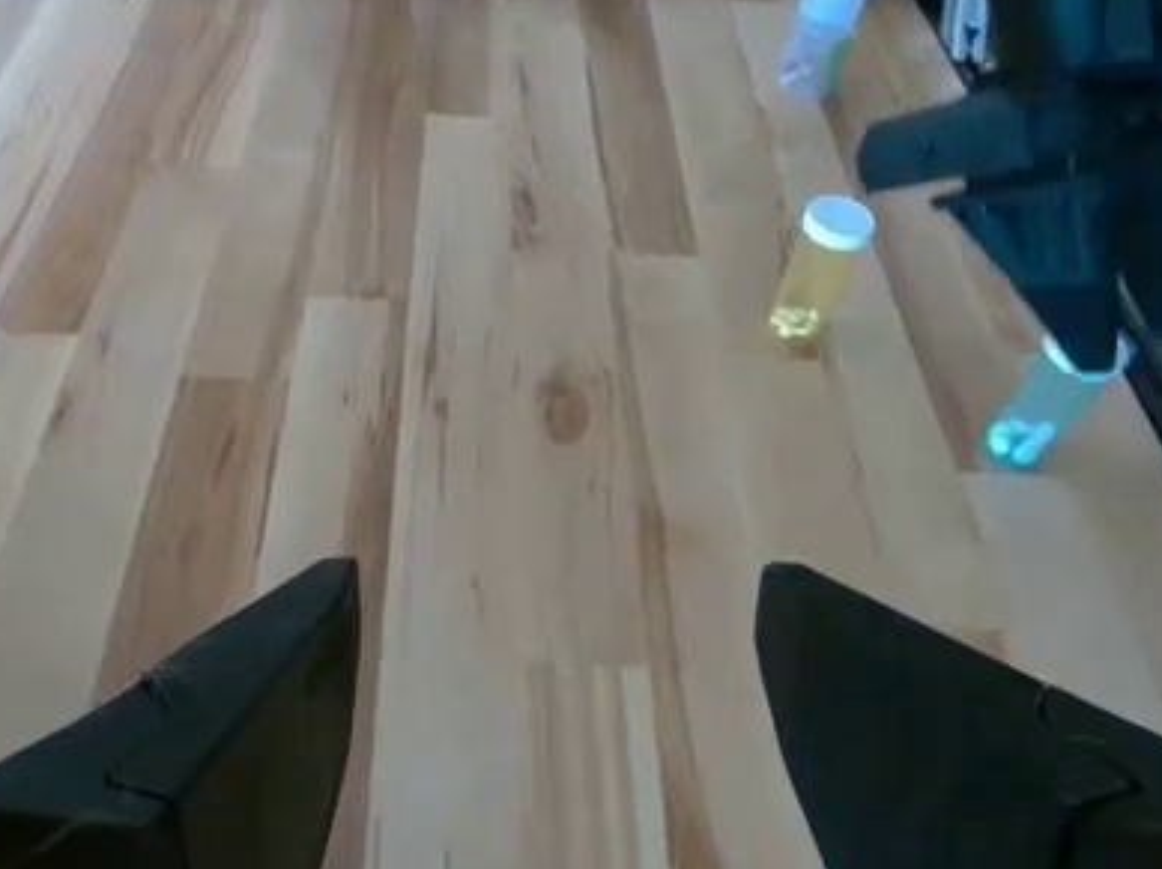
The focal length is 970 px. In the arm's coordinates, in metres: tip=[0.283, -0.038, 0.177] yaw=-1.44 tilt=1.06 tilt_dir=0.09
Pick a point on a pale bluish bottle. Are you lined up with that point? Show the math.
Pale bluish bottle: at (1058, 392)
Spot straight below the gripper: below the image
Gap right in the image ≈ 0.210 m
Gap up in the image ≈ 0.188 m
Image right, in the arm's axes = (cos(yaw), sin(yaw)) = (cos(-1.44), sin(-1.44)) = (0.130, -0.991)
Image up, in the arm's axes = (-sin(yaw), cos(yaw)) = (0.991, 0.130)
Move = gap right × image right + gap up × image up = 0.210 × (0.130, -0.991) + 0.188 × (0.991, 0.130) = (0.214, -0.184) m
New position = tip + move = (0.283, -0.038) + (0.214, -0.184) = (0.497, -0.222) m
Length of the move = √(0.214² + (-0.184)²) = 0.282 m
Lined up (within 0.02 m)? 0.282 ≥ 0.02, so no
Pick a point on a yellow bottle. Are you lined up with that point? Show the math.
Yellow bottle: at (837, 222)
Spot straight below the gripper: below the image
Gap right in the image ≈ 0.136 m
Gap up in the image ≈ 0.255 m
Image right, in the arm's axes = (cos(yaw), sin(yaw)) = (cos(-1.44), sin(-1.44)) = (0.130, -0.991)
Image up, in the arm's axes = (-sin(yaw), cos(yaw)) = (0.991, 0.130)
Move = gap right × image right + gap up × image up = 0.136 × (0.130, -0.991) + 0.255 × (0.991, 0.130) = (0.270, -0.102) m
New position = tip + move = (0.283, -0.038) + (0.270, -0.102) = (0.553, -0.140) m
Length of the move = √(0.270² + (-0.102)²) = 0.289 m
Lined up (within 0.02 m)? 0.289 ≥ 0.02, so no
